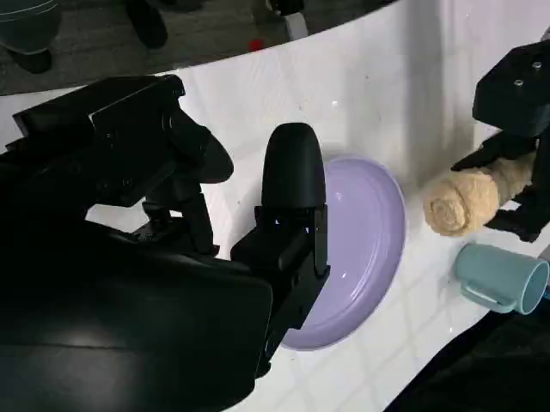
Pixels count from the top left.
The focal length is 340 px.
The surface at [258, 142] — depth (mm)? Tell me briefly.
The camera is separated from the surface at [258, 142] by 293mm.

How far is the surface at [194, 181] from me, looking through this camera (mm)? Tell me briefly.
The depth at the surface at [194, 181] is 125mm.

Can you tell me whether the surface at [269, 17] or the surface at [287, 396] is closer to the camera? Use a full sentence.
For the surface at [269, 17] versus the surface at [287, 396], closer to the camera is the surface at [287, 396].

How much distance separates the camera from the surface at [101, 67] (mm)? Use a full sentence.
The distance between the lens and the surface at [101, 67] is 832mm.

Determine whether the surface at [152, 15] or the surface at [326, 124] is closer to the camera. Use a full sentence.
Looking at the surface at [152, 15] and the surface at [326, 124], the camera sits closer to the surface at [326, 124].

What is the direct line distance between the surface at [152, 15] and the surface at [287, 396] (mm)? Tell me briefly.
The surface at [152, 15] and the surface at [287, 396] are 890mm apart.

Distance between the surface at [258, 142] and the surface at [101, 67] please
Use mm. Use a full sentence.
Measured in 3D, the distance from the surface at [258, 142] to the surface at [101, 67] is 743mm.

